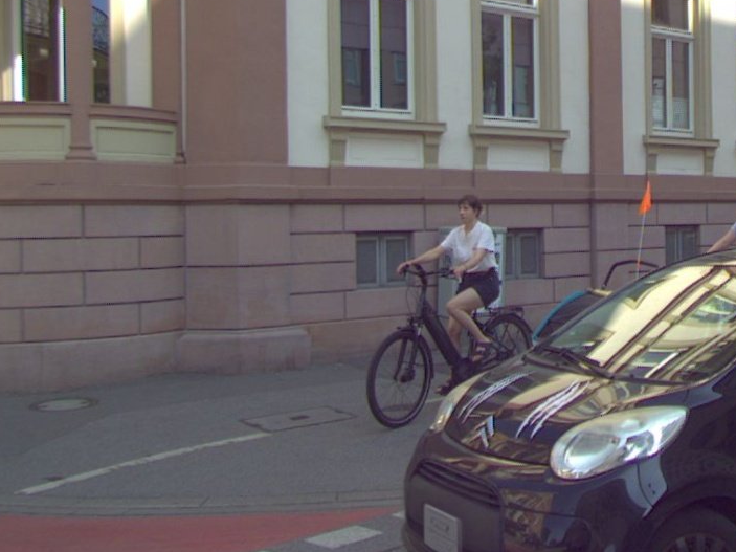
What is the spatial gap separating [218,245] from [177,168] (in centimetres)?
85

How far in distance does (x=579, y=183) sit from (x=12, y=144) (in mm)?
6675

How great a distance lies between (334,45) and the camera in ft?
36.6

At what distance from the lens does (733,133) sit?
1471 cm

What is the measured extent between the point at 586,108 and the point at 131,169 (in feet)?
19.3

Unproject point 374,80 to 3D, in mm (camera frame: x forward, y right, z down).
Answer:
(11643, 83, -2105)

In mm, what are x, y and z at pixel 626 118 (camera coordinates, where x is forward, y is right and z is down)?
(13544, 3470, -2025)

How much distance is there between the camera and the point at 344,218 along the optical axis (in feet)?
36.9

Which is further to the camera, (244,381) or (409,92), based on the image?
(409,92)

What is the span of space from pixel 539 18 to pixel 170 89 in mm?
4809

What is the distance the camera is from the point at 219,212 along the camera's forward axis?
1056 cm

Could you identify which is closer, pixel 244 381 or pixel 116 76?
pixel 244 381

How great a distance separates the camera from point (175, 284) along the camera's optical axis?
1067 cm

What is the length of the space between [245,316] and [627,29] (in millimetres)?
6519

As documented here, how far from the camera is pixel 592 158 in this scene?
13187 millimetres

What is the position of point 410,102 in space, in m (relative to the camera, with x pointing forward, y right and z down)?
(11.86, 0.50, -1.92)

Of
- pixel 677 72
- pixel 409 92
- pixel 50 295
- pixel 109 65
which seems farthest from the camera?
pixel 677 72

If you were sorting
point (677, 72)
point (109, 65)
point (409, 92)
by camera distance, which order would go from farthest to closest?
point (677, 72), point (409, 92), point (109, 65)

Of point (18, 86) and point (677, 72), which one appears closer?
point (18, 86)

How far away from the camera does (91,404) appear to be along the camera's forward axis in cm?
925

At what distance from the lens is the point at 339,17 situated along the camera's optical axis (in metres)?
11.2

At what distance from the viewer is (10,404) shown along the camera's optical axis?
931cm

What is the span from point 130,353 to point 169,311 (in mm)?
593
